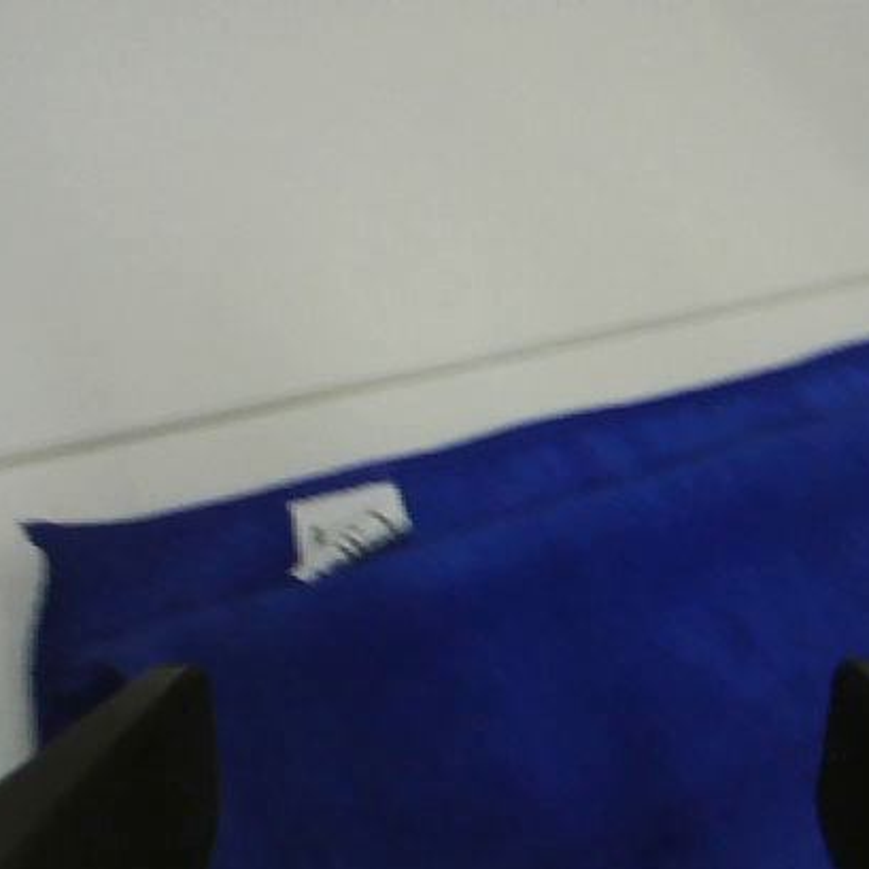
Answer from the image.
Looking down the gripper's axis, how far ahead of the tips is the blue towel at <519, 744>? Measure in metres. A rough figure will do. Still 0.09 metres.
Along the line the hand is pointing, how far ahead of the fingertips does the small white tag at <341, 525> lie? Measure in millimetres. 122 millimetres.
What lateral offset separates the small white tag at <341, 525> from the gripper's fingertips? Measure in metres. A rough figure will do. 0.04 metres left.
